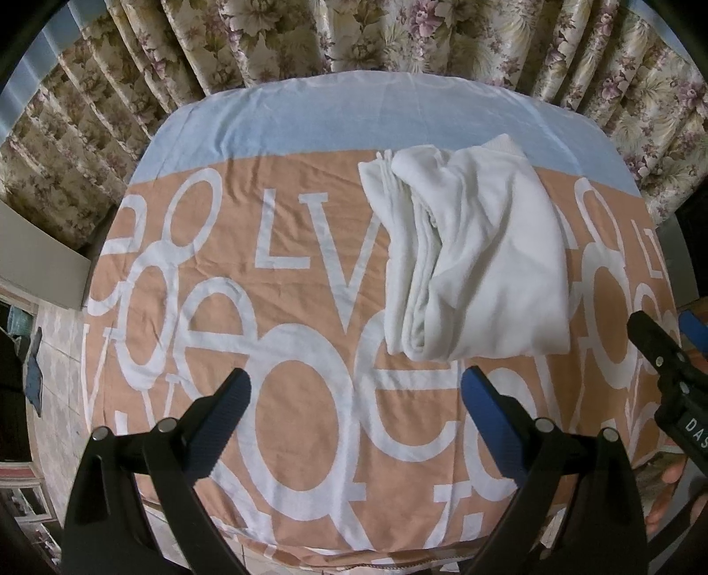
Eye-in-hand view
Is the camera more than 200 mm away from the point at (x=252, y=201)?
Yes
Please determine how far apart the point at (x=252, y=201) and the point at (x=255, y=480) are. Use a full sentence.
Between the point at (x=252, y=201) and the point at (x=255, y=480), the distance is 316 mm.
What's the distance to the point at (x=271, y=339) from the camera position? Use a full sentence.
The point at (x=271, y=339) sits 254 mm from the camera.
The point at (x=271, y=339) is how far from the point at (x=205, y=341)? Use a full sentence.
The vector from the point at (x=205, y=341) to the point at (x=271, y=339) has a length of 78 mm.
